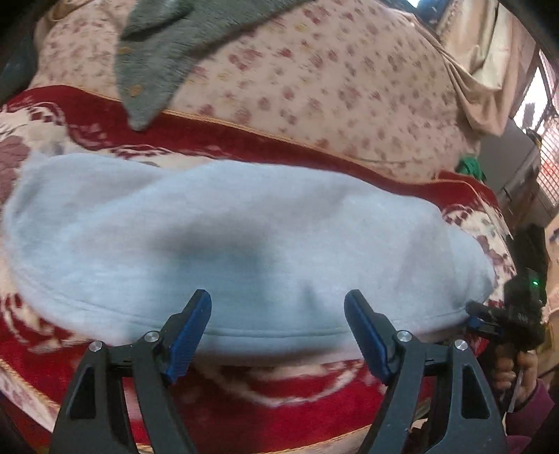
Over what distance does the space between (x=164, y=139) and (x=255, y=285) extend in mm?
350

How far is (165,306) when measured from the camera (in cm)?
12.2

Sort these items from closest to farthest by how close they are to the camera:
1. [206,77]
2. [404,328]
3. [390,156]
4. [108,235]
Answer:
1. [108,235]
2. [404,328]
3. [206,77]
4. [390,156]

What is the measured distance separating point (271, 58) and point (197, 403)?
56.1 centimetres

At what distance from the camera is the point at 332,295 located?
179 mm

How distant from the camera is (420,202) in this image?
0.877 ft

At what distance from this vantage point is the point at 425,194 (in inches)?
20.99

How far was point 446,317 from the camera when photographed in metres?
0.201

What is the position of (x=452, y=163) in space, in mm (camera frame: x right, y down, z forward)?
(656, -268, 573)

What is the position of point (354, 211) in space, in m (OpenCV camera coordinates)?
(0.090, -0.028, 0.242)

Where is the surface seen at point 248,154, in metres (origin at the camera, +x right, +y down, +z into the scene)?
(-0.058, -0.156, 0.394)

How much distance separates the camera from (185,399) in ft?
0.379

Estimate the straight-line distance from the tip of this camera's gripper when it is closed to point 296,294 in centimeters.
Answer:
4.2

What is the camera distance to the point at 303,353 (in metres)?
0.146

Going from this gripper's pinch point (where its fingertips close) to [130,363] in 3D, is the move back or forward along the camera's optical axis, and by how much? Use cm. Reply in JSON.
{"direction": "back", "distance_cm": 7.6}

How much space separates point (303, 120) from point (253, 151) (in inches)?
5.19

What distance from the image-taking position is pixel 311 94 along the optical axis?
1.300 ft

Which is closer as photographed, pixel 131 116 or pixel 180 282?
pixel 180 282

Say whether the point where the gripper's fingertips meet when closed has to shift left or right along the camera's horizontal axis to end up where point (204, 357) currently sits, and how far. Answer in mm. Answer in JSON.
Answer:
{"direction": "left", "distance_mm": 49}

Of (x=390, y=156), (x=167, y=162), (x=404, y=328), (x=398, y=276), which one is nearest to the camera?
(x=404, y=328)

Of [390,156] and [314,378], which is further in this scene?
[390,156]

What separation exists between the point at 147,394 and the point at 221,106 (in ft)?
1.474

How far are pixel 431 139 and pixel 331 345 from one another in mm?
719

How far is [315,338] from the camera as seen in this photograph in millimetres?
150

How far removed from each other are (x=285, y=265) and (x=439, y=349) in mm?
135

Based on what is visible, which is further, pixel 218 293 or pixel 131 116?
pixel 131 116

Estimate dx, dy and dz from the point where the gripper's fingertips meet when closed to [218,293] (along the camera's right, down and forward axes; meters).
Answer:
(-0.042, 0.006, 0.013)
